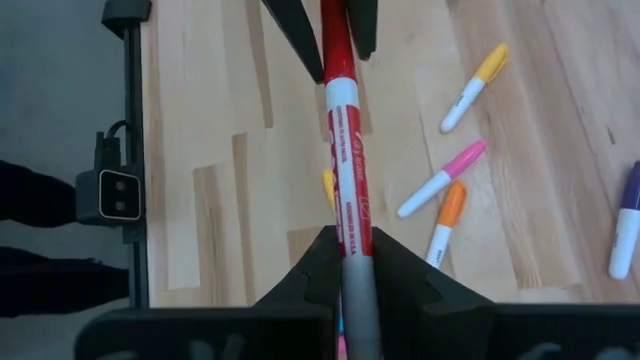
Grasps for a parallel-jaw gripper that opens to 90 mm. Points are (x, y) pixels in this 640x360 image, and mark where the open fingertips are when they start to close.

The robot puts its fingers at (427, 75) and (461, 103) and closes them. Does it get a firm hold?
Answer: No

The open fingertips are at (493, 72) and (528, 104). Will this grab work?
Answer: No

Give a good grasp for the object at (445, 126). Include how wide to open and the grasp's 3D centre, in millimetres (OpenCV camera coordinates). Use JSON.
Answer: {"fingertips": [[455, 79], [492, 100]], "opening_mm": 36, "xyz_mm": [132, -79, 277]}

